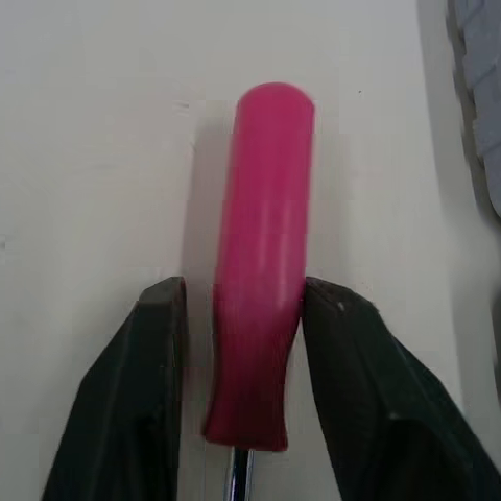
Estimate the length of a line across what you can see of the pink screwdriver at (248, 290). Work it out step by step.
Real size ≈ 1.9 cm
Opposite edges: (214, 287), (301, 296)
Apparent size = √((301 − 214)² + (296 − 287)²) = 87 px
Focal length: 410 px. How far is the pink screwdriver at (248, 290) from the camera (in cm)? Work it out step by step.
Depth = focal length × real size ÷ apparent size = 410 × 1.9 ÷ 87 = 9.0 cm
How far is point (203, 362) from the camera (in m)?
0.100
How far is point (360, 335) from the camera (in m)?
0.069
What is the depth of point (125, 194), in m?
0.109
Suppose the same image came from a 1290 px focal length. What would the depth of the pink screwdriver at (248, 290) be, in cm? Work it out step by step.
Depth = focal length × real size ÷ apparent size = 1290 × 1.9 ÷ 87 = 28.2 cm
